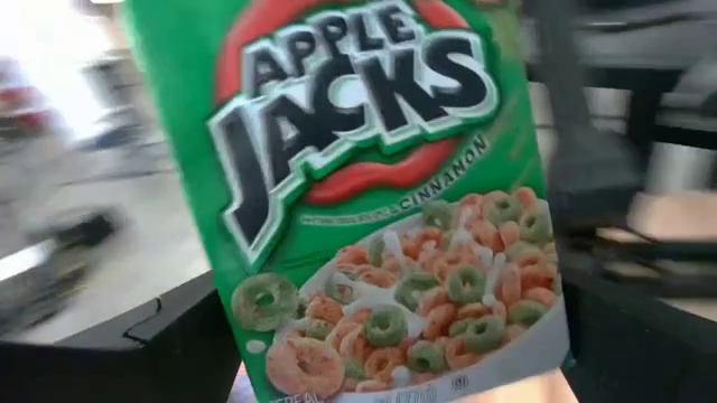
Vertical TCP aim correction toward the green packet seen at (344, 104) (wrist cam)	Up
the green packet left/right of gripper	Left
